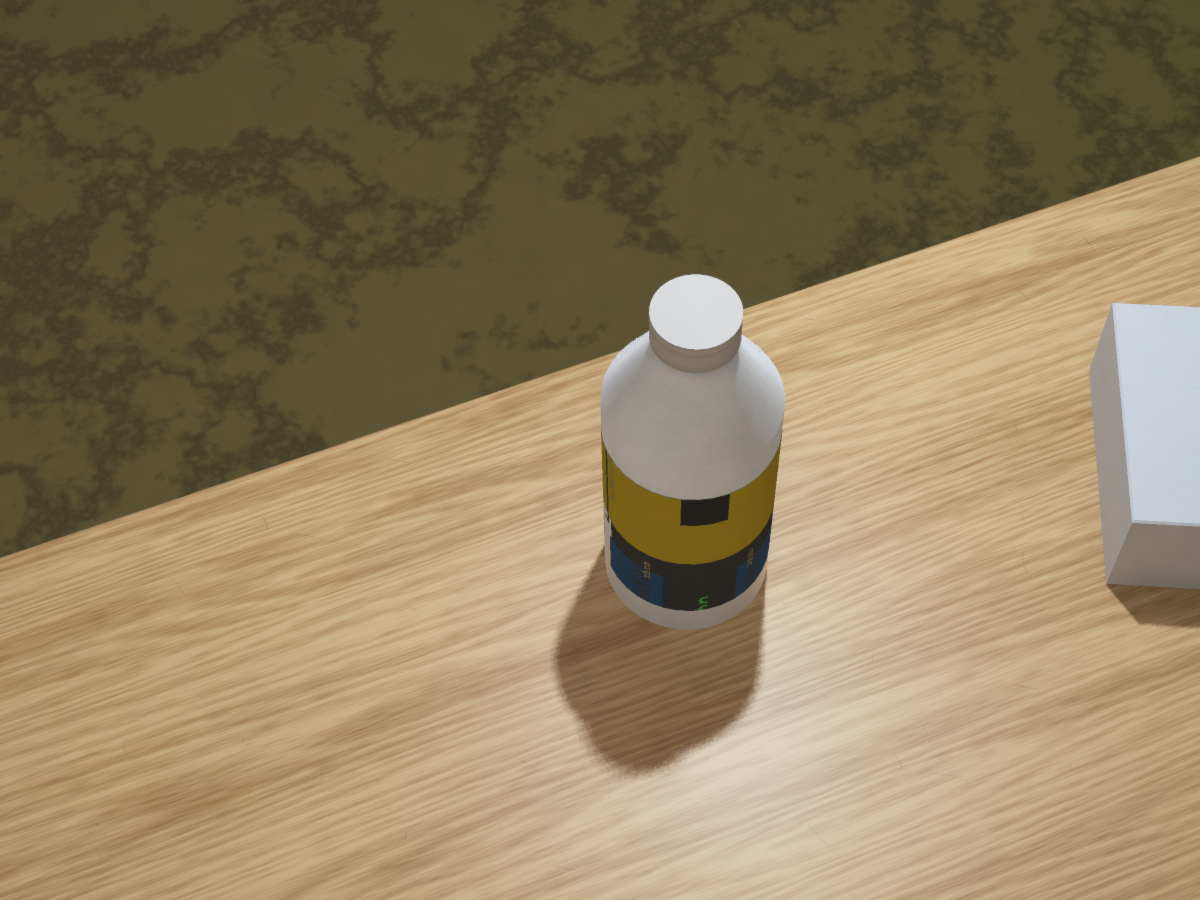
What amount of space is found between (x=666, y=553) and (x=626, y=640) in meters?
0.06

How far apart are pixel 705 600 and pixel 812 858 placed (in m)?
0.10

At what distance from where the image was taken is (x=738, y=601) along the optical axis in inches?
27.92

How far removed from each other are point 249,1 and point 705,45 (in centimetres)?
50.8

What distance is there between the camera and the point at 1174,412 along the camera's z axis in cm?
70.8

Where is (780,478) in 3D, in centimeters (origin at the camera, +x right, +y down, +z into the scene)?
(7.2, 1.1, 75.1)

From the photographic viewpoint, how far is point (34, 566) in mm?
735

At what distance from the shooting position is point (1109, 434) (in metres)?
0.73

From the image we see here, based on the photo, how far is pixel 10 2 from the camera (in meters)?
2.09

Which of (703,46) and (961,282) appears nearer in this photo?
(961,282)

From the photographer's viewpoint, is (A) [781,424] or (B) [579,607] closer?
(A) [781,424]

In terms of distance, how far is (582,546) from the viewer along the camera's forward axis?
73.5cm

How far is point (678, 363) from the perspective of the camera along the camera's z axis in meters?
0.60

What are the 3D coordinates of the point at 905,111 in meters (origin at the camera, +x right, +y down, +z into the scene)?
(0.321, -0.355, 1.976)

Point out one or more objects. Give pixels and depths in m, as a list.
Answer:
- bottle (690,459): 0.621 m

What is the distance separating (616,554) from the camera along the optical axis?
696 millimetres

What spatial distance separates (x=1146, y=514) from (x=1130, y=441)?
0.104 feet

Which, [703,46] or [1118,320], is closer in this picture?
[1118,320]
